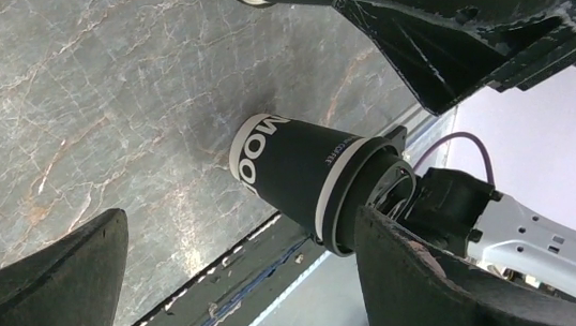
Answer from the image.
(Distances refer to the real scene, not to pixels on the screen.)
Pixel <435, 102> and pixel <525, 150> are 60.9cm apart.
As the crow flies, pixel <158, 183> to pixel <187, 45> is 9.7cm.
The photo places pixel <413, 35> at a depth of 22.8cm.
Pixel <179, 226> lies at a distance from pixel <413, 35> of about 21.9cm.
